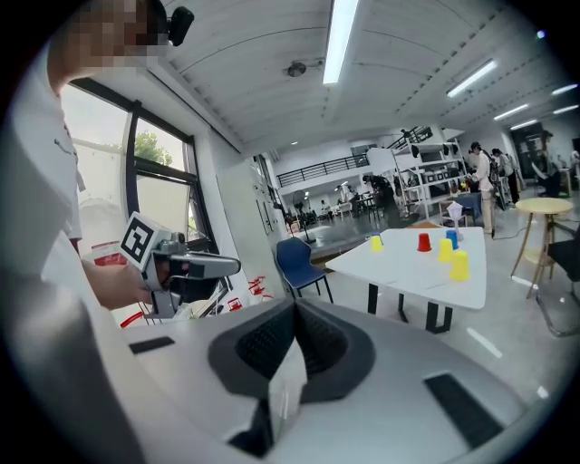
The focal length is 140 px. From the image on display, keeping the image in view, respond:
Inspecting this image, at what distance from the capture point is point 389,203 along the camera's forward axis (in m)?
2.516

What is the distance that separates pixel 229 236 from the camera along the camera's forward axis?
5.120ft

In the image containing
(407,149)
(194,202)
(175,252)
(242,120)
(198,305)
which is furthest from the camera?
(407,149)

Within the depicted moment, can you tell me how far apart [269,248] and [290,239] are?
29.9cm

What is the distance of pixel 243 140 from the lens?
8.064ft

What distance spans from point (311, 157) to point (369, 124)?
3385mm

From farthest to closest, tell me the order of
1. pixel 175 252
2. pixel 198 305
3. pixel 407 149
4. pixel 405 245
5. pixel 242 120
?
1. pixel 407 149
2. pixel 242 120
3. pixel 198 305
4. pixel 405 245
5. pixel 175 252

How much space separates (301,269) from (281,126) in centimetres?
270.1

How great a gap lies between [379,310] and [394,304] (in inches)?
7.05

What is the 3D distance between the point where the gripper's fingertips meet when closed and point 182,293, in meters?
0.207

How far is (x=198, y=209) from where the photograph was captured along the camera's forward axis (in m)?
1.490

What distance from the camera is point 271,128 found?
2.337 m

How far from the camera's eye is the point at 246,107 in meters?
1.600

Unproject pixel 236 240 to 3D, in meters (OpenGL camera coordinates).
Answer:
(-0.716, -0.125, -1.575)

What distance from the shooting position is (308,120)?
2371mm

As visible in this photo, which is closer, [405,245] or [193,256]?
[193,256]

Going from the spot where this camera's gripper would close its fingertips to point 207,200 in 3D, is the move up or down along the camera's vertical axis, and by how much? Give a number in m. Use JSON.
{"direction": "up", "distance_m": 0.423}

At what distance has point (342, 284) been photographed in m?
1.812

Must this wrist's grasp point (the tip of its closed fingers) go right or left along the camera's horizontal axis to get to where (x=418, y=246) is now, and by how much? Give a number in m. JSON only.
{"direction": "right", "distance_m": 0.652}

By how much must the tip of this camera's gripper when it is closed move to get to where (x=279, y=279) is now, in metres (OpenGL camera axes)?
(-0.181, -0.541, -1.478)

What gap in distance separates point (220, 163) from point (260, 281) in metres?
1.662

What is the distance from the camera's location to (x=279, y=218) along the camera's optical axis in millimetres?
2563

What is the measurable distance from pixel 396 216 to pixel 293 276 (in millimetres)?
2313

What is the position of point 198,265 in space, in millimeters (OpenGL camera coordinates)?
(-145, -52, -175)

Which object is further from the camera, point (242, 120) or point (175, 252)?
point (242, 120)

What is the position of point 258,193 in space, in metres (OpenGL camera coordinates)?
(-0.460, 0.465, -1.661)

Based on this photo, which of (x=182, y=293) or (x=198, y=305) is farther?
(x=198, y=305)
